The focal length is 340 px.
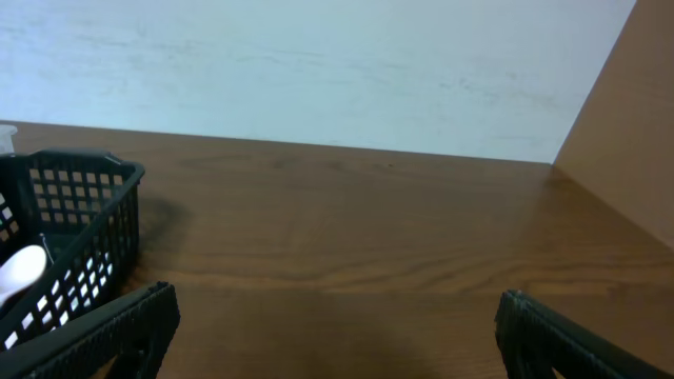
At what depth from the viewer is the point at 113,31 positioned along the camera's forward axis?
502mm

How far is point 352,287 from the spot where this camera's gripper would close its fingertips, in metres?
0.24

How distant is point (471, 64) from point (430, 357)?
0.47 metres

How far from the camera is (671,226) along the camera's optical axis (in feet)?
1.53

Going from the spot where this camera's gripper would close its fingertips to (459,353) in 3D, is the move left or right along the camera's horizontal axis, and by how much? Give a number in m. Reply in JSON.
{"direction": "right", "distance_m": 0.104}

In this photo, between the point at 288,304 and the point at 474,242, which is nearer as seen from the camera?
the point at 288,304

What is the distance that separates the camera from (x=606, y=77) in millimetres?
578

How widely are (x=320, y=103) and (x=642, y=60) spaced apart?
0.50 meters

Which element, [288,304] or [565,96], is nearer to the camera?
[288,304]

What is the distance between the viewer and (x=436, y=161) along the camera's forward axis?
621 millimetres

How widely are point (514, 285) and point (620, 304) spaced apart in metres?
0.11

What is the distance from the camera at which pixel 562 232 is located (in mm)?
463

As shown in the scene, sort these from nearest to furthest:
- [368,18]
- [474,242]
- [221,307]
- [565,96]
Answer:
[221,307] < [474,242] < [368,18] < [565,96]

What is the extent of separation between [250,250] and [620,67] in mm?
644

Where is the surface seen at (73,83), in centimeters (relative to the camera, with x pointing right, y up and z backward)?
(-41.3, 16.6, -53.6)

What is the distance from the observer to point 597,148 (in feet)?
1.92

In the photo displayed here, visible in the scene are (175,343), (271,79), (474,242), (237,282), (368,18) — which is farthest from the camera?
(271,79)

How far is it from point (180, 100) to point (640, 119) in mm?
724

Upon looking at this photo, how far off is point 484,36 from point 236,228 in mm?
482

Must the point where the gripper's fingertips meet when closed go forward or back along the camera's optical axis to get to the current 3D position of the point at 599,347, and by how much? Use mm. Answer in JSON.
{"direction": "back", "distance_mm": 31}

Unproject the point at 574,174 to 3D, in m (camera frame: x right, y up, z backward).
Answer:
(0.445, 0.026, -0.626)

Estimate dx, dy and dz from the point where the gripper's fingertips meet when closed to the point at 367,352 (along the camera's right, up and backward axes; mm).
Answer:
(27, -96, -177)

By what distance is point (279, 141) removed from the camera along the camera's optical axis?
61.2cm

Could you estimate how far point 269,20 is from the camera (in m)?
0.51

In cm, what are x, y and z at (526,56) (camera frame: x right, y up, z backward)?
(32.0, 22.0, -56.5)

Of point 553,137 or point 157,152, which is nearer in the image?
point 157,152

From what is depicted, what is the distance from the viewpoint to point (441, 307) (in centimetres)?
32.1
